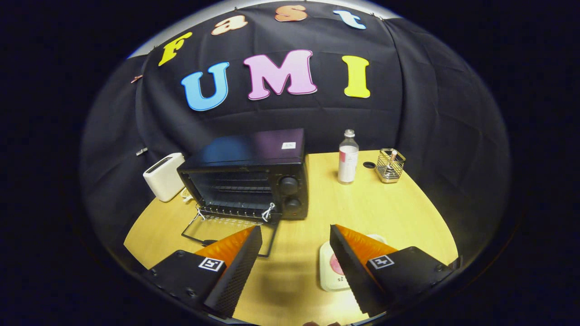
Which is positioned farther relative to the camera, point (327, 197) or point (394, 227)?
point (327, 197)

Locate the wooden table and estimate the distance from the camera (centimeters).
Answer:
(389, 213), 32.8 centimeters

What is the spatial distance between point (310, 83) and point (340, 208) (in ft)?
2.238

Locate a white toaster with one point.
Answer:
[164, 175]

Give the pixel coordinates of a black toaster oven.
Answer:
(254, 176)

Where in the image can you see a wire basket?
[390, 165]

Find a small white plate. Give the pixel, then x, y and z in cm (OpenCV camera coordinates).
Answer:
[329, 267], at (7.3, 23.2, 23.4)

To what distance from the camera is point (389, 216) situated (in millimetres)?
320

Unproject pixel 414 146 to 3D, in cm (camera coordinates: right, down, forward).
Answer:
(75.4, -16.6, 69.6)

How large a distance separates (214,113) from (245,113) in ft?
0.634

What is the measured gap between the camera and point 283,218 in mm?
384

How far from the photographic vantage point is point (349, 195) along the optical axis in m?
0.426

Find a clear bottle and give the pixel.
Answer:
(348,158)

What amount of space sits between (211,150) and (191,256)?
0.392m

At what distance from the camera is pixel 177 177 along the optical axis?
51.3cm

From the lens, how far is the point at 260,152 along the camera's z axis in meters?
0.325

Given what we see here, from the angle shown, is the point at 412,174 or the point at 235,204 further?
the point at 412,174

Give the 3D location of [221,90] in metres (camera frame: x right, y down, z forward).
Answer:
(-0.401, -0.493, 0.634)

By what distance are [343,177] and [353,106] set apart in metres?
0.518

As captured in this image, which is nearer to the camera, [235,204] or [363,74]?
[235,204]

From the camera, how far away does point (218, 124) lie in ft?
2.425

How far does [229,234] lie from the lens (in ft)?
1.104

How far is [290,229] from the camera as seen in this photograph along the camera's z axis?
1.142 feet
